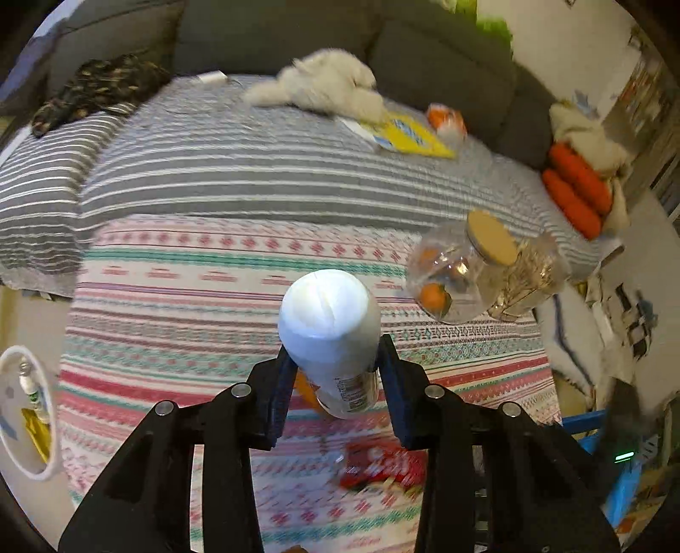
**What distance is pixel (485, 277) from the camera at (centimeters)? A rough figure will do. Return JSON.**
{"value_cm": 29}

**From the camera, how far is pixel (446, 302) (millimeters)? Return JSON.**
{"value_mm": 329}

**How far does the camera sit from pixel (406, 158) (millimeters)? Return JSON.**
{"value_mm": 421}

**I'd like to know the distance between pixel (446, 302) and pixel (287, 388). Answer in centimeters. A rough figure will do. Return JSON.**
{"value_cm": 29}

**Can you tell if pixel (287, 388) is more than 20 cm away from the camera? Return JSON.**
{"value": false}

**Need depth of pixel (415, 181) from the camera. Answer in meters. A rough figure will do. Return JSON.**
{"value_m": 0.40}

